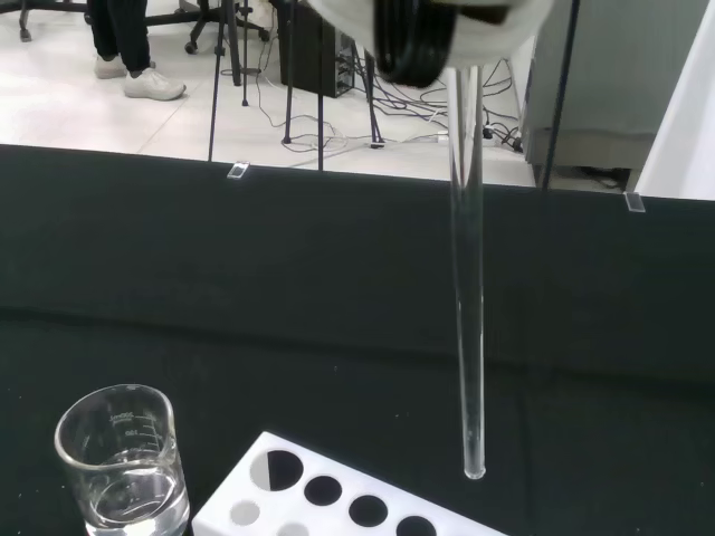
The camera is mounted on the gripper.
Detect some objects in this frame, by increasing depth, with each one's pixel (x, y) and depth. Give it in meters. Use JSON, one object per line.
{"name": "glass beaker", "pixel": [116, 444], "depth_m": 0.459}
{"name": "black computer tower", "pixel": [337, 48], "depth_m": 2.926}

